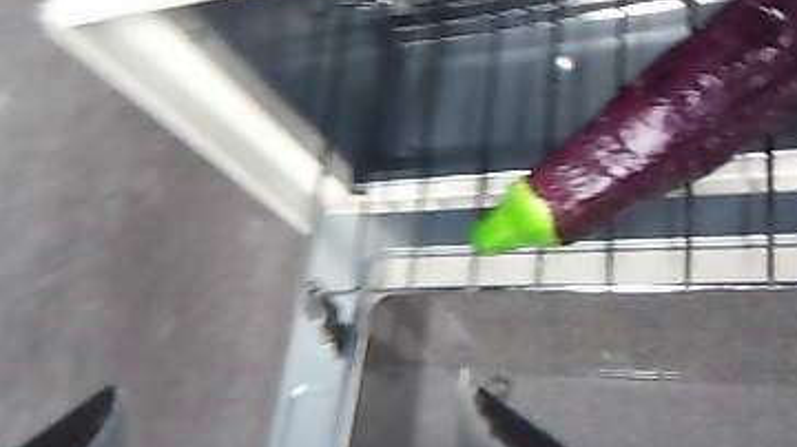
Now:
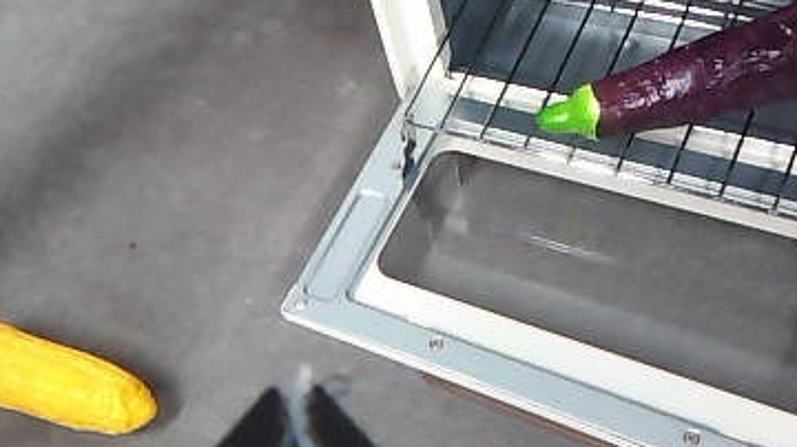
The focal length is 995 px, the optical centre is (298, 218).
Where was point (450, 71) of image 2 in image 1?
[355, 184]
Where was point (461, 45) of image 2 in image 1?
[358, 139]
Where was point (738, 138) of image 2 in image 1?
[763, 164]
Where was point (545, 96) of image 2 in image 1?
[483, 182]
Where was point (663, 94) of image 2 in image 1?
[628, 164]
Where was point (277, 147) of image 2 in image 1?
[193, 336]
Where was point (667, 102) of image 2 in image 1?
[639, 174]
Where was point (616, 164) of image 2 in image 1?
[606, 255]
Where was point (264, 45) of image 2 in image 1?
[144, 206]
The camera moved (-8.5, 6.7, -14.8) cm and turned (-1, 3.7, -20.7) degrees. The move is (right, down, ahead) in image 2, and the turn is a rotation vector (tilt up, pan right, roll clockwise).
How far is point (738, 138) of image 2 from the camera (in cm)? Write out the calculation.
In image 1: (763, 164)
Lens distortion: small
With the camera's turn undone = (763, 164) rotated by (1, -3.7, 20.7) degrees = (681, 301)
Shift in y = 301 − 138 = 163 px
Pixels from centre = 301 − 218 = 83 px
Depth = (focal length × move down − pixels from centre × move ahead) ÷ shift = (995 × 6.7 − 83 × (-14.8)) ÷ 163 = (6666.5 − (-1228.4)) ÷ 163 = 7894.9 ÷ 163 = 48.4 cm
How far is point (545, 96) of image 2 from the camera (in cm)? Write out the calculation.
In image 1: (483, 182)
Lens distortion: small
With the camera's turn undone = (483, 182) rotated by (1, -3.7, 20.7) degrees = (422, 221)
Shift in y = 221 − 96 = 125 px
Pixels from centre = 221 − 218 = 3 px
Depth = (focal length × move down − pixels from centre × move ahead) ÷ shift = (995 × 6.7 − 3 × (-14.8)) ÷ 125 = (6666.5 − (-44.4)) ÷ 125 = 6710.9 ÷ 125 = 53.7 cm
